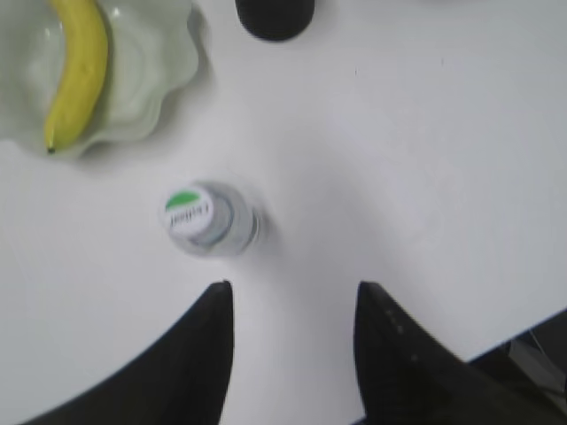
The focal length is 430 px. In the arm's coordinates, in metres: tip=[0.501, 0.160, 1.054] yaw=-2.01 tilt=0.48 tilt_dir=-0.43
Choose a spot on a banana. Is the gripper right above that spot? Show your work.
Banana: pixel (81, 83)
Going straight down, the gripper lands at: (288, 263)
Offset right in the picture ≈ -0.181 m
Offset up in the picture ≈ 0.156 m
Picture right, in the arm's axes = (cos(yaw), sin(yaw)) = (cos(-2.01), sin(-2.01)) = (-0.425, -0.905)
Picture up, in the arm's axes = (-sin(yaw), cos(yaw)) = (0.905, -0.425)
Move = offset right × picture right + offset up × picture up = -0.181 × (-0.425, -0.905) + 0.156 × (0.905, -0.425) = (0.218, 0.098) m
Goal = tip + move = (0.501, 0.160) + (0.218, 0.098) = (0.719, 0.258) m
Length of the move = √(0.218² + 0.098²) = 0.239 m
Lined up (within 0.02 m)? 0.239 ≥ 0.02, so no
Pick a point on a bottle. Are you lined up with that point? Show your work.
Bottle: pixel (270, 19)
Going straight down, the gripper lands at: (288, 263)
Offset right in the picture ≈ -0.019 m
Offset up in the picture ≈ 0.223 m
Picture right, in the arm's axes = (cos(yaw), sin(yaw)) = (cos(-2.01), sin(-2.01)) = (-0.425, -0.905)
Picture up, in the arm's axes = (-sin(yaw), cos(yaw)) = (0.905, -0.425)
Move = offset right × picture right + offset up × picture up = -0.019 × (-0.425, -0.905) + 0.223 × (0.905, -0.425) = (0.210, -0.078) m
Goal = tip + move = (0.501, 0.160) + (0.210, -0.078) = (0.711, 0.082) m
Length of the move = √(0.210² + (-0.078)²) = 0.224 m
Lined up (within 0.02 m)? 0.224 ≥ 0.02, so no
